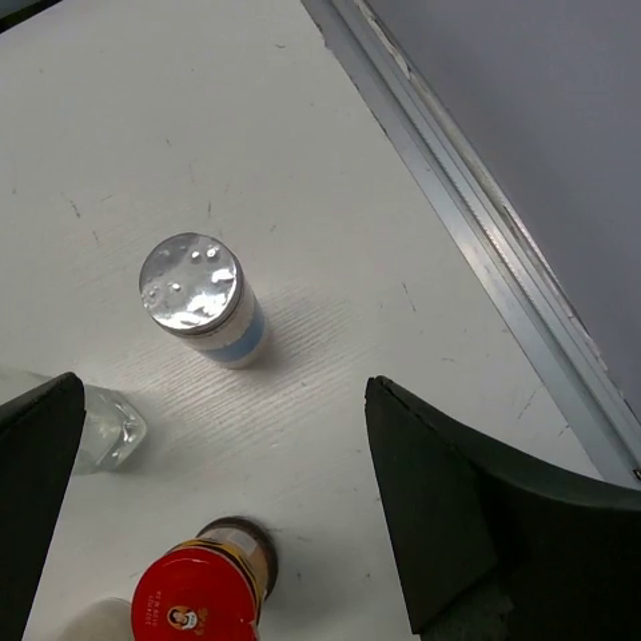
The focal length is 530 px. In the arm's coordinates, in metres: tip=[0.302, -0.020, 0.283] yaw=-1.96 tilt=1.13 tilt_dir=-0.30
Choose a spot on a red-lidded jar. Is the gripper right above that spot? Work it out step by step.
Red-lidded jar: pixel (206, 593)
Where the gripper would land: (299, 431)
Error right in the image ≈ -0.038 m
Error up in the image ≈ -0.088 m
Image right, in the arm's axes = (cos(yaw), sin(yaw)) = (cos(-1.96), sin(-1.96)) = (-0.379, -0.925)
Image up, in the arm's axes = (-sin(yaw), cos(yaw)) = (0.925, -0.379)
Move = error right · image right + error up · image up = -0.038 · (-0.379, -0.925) + (-0.088) · (0.925, -0.379) = (-0.067, 0.069) m
New position = tip + move = (0.302, -0.020) + (-0.067, 0.069) = (0.235, 0.049) m
Length of the move = √((-0.067)² + 0.069²) = 0.096 m
Lined up (within 0.02 m)? 0.096 ≥ 0.02, so no
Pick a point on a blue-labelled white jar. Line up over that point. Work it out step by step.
Blue-labelled white jar: pixel (196, 293)
Where the gripper would land: (299, 431)
Error right in the image ≈ -0.043 m
Error up in the image ≈ 0.067 m
Image right, in the arm's axes = (cos(yaw), sin(yaw)) = (cos(-1.96), sin(-1.96)) = (-0.379, -0.925)
Image up, in the arm's axes = (-sin(yaw), cos(yaw)) = (0.925, -0.379)
Move = error right · image right + error up · image up = -0.043 · (-0.379, -0.925) + 0.067 · (0.925, -0.379) = (0.078, 0.014) m
New position = tip + move = (0.302, -0.020) + (0.078, 0.014) = (0.380, -0.006) m
Length of the move = √(0.078² + 0.014²) = 0.079 m
Already lined up (within 0.02 m)? 0.079 ≥ 0.02, so no
